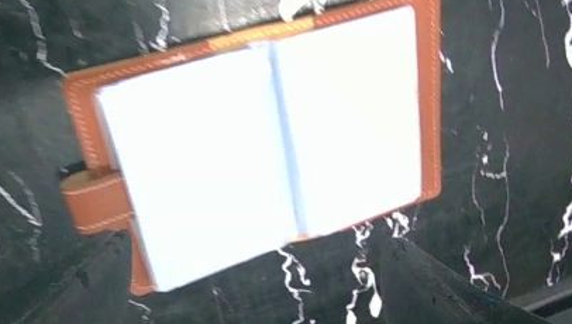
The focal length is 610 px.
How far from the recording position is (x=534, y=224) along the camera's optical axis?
1.139 ft

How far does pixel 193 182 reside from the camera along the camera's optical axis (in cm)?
24.8

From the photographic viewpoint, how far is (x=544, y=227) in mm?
351

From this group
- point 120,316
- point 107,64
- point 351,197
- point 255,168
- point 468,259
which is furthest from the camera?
point 468,259

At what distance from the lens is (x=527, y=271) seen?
0.36 metres

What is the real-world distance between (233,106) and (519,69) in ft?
0.48

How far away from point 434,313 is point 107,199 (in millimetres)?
163

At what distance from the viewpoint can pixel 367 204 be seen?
0.939 ft

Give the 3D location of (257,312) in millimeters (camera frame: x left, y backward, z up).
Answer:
(15, -305, -76)

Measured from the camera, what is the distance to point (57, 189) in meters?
0.24

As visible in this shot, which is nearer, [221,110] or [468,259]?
[221,110]

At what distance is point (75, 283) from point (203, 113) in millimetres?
139

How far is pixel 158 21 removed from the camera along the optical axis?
9.06 inches

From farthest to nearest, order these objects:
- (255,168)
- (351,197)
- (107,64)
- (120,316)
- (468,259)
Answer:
(468,259)
(351,197)
(255,168)
(107,64)
(120,316)

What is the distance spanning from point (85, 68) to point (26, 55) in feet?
0.07

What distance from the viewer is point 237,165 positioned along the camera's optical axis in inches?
10.01

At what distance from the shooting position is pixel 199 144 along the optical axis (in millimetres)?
244

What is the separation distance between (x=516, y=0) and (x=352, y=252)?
0.14 meters

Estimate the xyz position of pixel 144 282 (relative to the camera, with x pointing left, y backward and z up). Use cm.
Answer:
(6.3, -26.6, -5.3)

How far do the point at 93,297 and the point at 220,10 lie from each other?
0.15 metres

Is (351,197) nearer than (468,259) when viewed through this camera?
Yes

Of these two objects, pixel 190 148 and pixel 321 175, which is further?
pixel 321 175

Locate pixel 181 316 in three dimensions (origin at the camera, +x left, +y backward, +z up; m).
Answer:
(0.051, -0.290, -0.074)
